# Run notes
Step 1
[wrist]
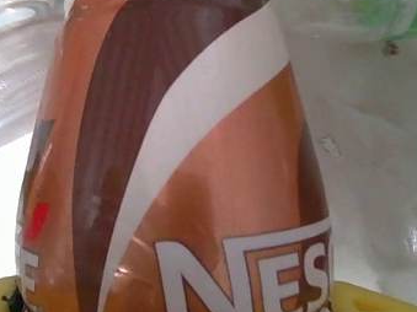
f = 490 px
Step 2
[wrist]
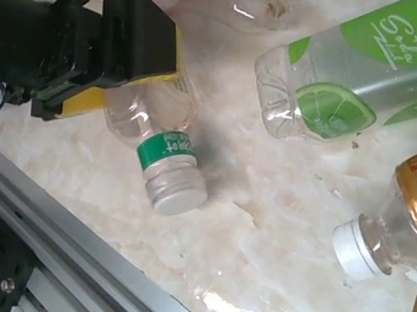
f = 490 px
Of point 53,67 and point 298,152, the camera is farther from point 298,152.
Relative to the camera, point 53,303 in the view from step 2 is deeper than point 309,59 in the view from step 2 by 163 mm.
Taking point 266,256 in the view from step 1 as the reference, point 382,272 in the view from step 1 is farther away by 82 mm.
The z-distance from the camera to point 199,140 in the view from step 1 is 65 mm.
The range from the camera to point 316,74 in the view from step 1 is 138 mm.
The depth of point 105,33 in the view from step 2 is 281 mm.
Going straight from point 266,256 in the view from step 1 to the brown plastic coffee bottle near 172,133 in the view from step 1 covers 20 mm.
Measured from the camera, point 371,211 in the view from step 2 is 293 mm away.
